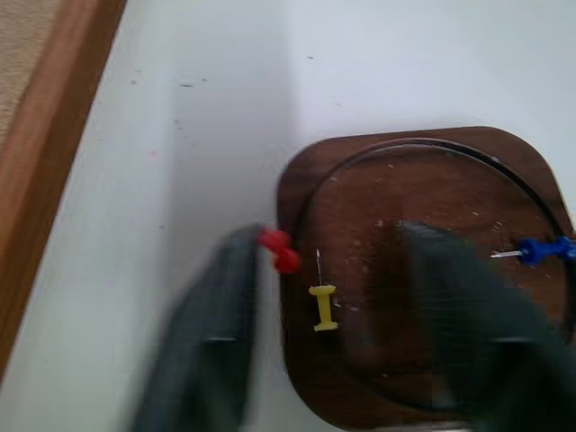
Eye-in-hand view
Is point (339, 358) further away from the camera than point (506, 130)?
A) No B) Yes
A
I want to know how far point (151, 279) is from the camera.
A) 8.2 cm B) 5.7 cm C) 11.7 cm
C
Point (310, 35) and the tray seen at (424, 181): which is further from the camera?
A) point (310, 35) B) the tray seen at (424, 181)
A
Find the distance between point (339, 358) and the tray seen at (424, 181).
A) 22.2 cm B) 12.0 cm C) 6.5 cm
C
